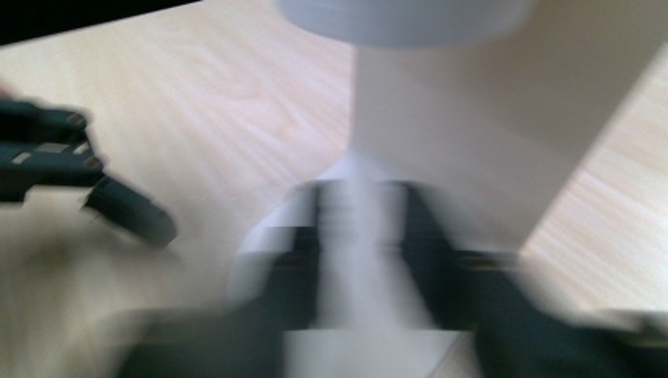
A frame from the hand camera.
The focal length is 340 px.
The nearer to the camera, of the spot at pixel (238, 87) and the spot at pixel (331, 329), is the spot at pixel (331, 329).
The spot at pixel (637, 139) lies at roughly 234 millimeters from the camera.
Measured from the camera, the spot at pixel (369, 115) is 173 millimeters away.
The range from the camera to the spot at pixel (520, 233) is 149 millimeters.
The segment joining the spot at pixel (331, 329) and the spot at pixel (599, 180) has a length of 186 millimeters.
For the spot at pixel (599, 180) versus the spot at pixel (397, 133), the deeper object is the spot at pixel (599, 180).
